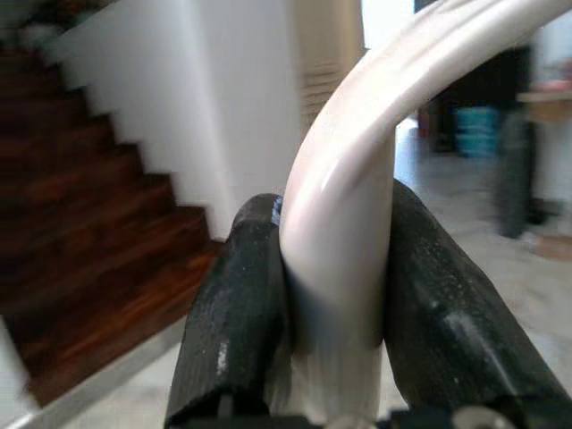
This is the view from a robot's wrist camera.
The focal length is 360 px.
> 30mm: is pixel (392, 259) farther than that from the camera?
yes
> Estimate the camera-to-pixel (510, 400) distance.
around 74mm
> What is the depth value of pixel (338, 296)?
around 65mm
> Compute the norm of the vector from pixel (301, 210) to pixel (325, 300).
around 18mm
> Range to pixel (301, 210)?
around 61mm
